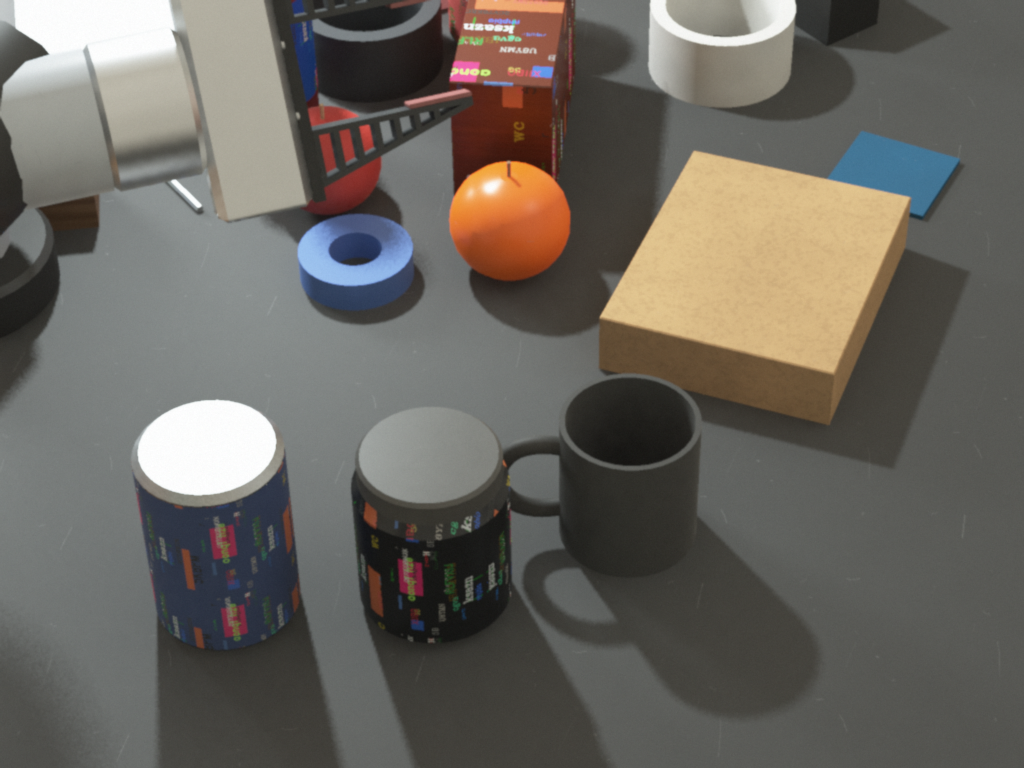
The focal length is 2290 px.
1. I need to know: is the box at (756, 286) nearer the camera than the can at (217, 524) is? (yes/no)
No
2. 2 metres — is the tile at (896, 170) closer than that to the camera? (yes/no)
Yes
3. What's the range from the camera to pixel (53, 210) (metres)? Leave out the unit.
1.40
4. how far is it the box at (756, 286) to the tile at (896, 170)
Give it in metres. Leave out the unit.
0.19
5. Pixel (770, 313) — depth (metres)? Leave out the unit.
1.28
